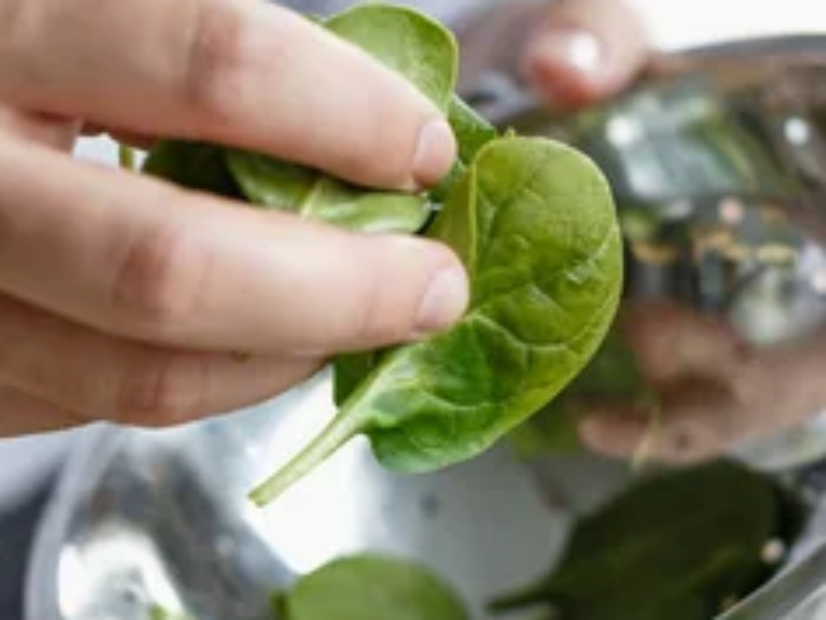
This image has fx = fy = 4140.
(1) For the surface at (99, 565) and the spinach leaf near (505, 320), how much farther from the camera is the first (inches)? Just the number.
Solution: 5
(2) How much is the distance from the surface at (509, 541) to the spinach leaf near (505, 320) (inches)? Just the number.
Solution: 7
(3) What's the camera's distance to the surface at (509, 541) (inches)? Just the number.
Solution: 34
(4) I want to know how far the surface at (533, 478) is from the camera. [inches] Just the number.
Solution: 34
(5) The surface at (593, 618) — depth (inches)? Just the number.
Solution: 32
